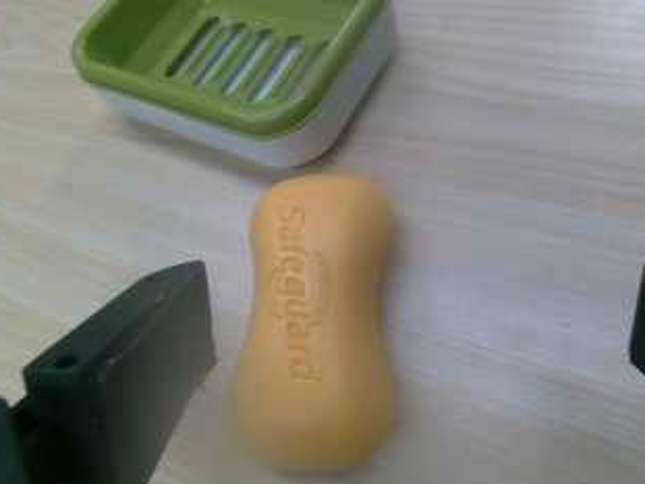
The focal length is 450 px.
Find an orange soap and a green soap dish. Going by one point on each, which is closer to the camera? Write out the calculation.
Orange soap: at (310, 397), depth ≈ 12.1 cm
Green soap dish: at (245, 73), depth ≈ 21.1 cm
Depths: 12.1 < 21.1
Answer: orange soap
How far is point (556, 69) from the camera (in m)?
0.18
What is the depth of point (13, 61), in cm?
26.5
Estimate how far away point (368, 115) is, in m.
0.20
